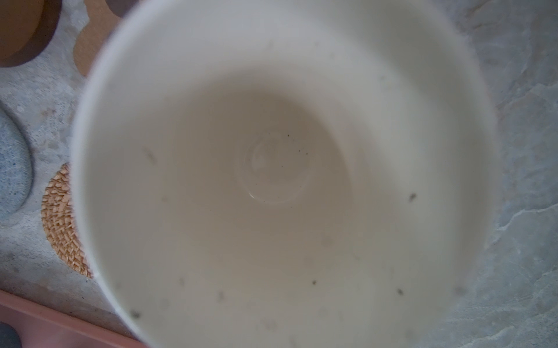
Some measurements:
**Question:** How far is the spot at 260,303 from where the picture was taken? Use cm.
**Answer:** 7.1 cm

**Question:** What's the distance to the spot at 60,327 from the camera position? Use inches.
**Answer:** 7.6 in

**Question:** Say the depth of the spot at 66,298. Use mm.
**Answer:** 192 mm

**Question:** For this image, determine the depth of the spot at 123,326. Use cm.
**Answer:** 19.7 cm

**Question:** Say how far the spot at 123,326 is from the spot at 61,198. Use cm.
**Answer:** 13.0 cm

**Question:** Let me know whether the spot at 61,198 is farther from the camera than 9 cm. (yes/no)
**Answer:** yes

